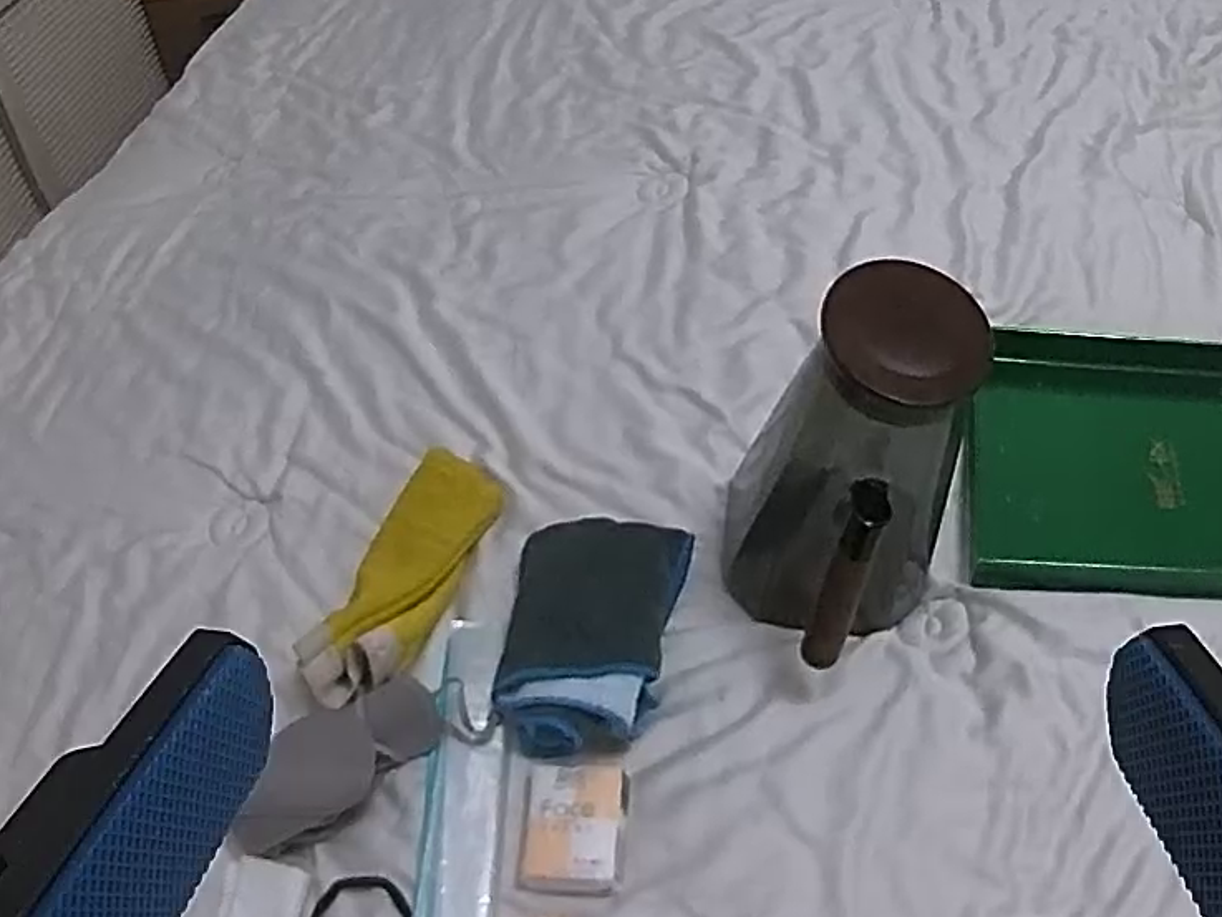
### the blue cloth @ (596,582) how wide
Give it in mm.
97 millimeters.

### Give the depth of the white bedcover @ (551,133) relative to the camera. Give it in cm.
113.5 centimeters.

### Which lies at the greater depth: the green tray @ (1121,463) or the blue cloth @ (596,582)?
The green tray.

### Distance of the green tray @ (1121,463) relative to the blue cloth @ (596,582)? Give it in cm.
40.7 centimeters.

